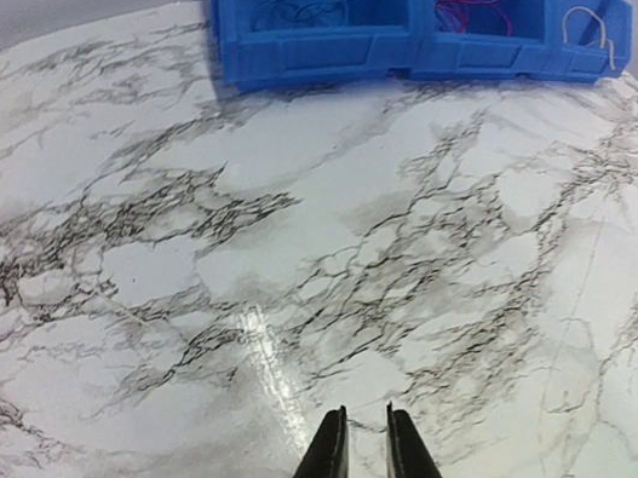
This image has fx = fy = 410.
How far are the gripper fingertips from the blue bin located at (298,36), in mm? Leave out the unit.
253
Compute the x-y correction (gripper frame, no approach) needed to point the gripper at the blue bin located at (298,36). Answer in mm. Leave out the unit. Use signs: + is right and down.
-47, -90
